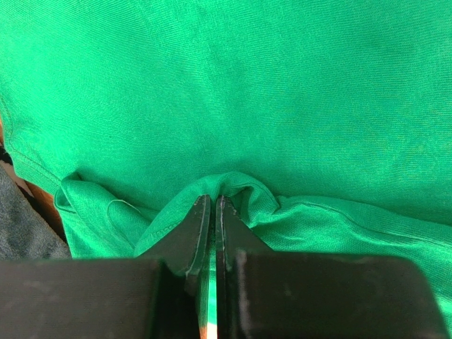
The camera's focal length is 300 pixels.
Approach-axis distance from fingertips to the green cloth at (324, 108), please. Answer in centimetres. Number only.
1.0

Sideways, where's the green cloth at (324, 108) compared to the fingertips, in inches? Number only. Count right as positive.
+1.7

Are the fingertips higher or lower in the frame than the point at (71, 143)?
lower

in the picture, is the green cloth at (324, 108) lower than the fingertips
no

